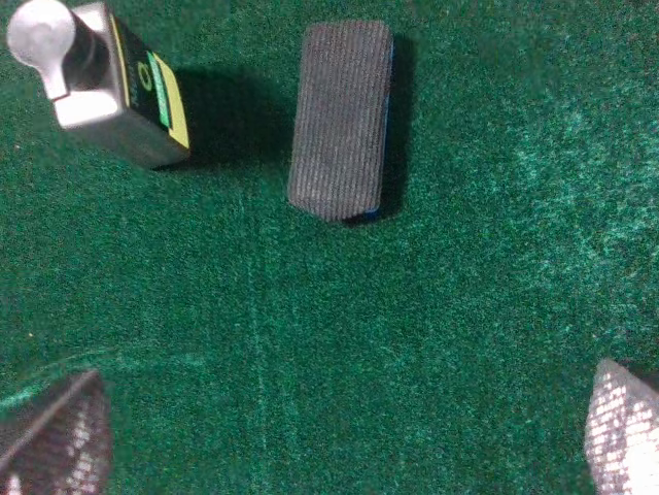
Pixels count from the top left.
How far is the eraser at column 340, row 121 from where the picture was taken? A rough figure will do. 37 cm
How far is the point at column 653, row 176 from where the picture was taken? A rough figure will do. 37 cm
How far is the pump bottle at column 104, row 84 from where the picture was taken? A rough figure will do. 31 cm
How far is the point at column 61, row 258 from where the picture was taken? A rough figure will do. 41 cm
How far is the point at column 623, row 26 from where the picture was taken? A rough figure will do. 38 cm
